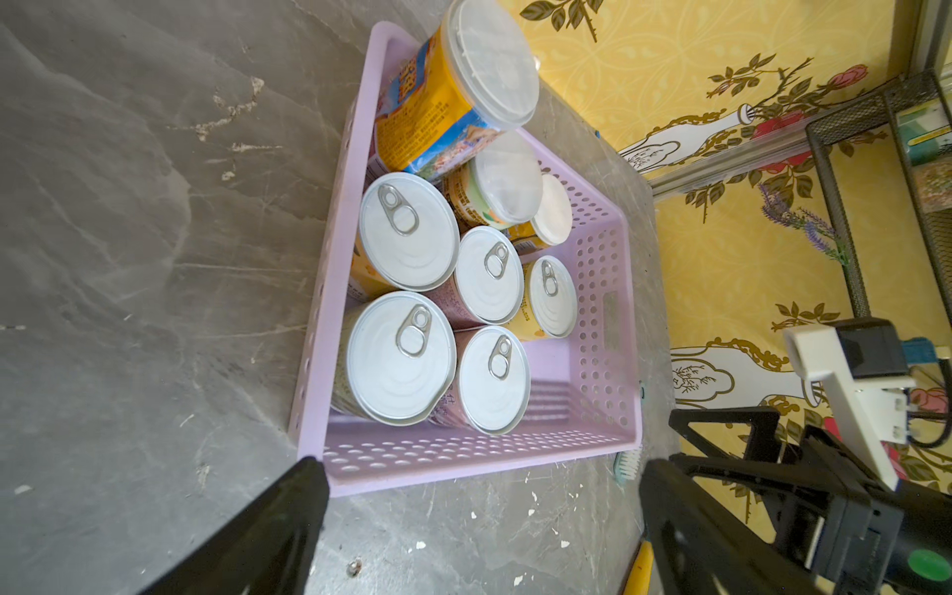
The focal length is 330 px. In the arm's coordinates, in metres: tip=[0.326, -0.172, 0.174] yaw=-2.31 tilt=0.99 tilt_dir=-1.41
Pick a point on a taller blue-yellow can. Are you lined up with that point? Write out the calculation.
Taller blue-yellow can: pixel (453, 87)
Spot straight below the gripper: (300, 421)
Gap right in the picture ≈ 0.016 m
Gap up in the picture ≈ 0.161 m
Picture right, in the arm's axes = (cos(yaw), sin(yaw)) = (cos(-2.31), sin(-2.31)) = (-0.674, -0.739)
Picture up, in the arm's axes = (-sin(yaw), cos(yaw)) = (0.739, -0.674)
Move = gap right · picture right + gap up · picture up = 0.016 · (-0.674, -0.739) + 0.161 · (0.739, -0.674) = (0.108, -0.120) m
New position = tip + move = (0.326, -0.172) + (0.108, -0.120) = (0.434, -0.292) m
Length of the move = √(0.108² + (-0.120)²) = 0.161 m
Lined up (within 0.02 m)? 0.161 ≥ 0.02, so no
